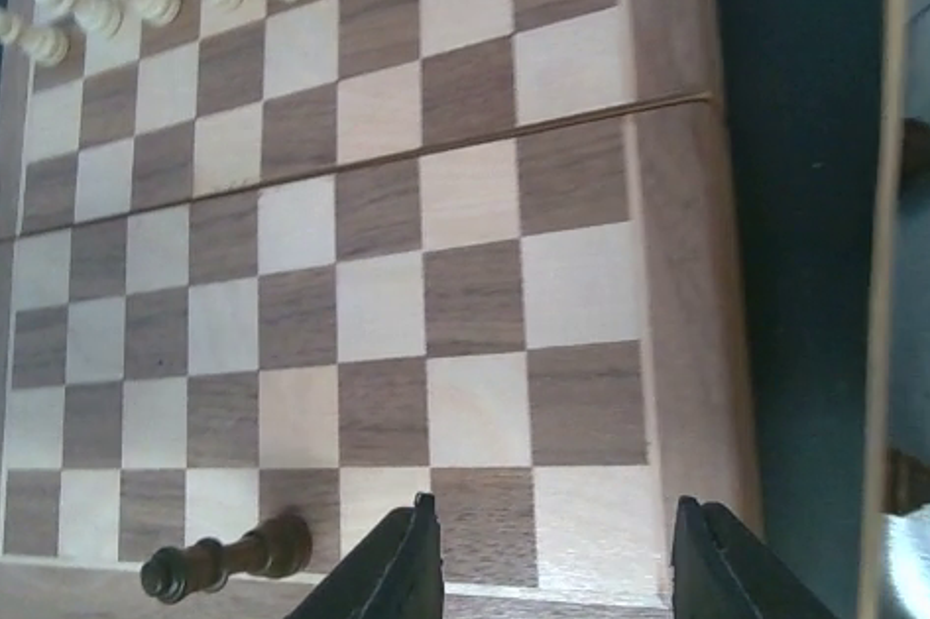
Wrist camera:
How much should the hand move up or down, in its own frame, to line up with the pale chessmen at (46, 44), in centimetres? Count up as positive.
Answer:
2.5
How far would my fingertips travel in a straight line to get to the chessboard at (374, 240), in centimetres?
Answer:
14.7
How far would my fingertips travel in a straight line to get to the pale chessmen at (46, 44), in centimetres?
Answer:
30.4
